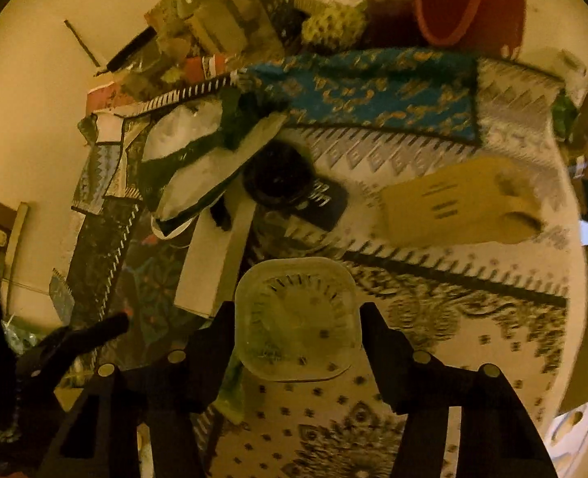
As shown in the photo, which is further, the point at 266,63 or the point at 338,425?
the point at 266,63

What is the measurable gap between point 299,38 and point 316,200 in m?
0.267

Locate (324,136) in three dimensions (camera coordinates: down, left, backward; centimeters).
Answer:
(-8.9, -2.6, -20.4)

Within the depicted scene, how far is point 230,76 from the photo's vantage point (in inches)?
9.54

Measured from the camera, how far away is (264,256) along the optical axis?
7.14 inches

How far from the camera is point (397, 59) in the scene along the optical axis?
0.164 meters

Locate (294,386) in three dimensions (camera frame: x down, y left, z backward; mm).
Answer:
(93, 0, -140)

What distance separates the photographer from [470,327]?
0.378ft

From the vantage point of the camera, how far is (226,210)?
6.73 inches

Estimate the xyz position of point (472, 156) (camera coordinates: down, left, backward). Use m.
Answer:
(-0.065, -0.137, -0.151)

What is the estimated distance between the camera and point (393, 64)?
171 mm

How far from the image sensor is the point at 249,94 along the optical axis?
0.146 m

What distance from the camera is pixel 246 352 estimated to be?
103 mm

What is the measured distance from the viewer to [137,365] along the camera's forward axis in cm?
19.2

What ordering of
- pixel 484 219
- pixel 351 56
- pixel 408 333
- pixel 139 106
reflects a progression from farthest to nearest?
pixel 139 106
pixel 351 56
pixel 408 333
pixel 484 219

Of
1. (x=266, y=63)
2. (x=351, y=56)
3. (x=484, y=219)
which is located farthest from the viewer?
(x=266, y=63)

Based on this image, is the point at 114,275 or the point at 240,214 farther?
the point at 114,275

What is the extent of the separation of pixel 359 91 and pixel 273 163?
15.2cm

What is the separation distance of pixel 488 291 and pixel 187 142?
0.221 m

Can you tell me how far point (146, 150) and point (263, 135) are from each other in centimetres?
11.5

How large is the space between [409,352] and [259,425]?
127 mm

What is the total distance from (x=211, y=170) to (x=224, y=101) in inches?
2.45

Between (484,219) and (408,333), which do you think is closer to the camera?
(484,219)
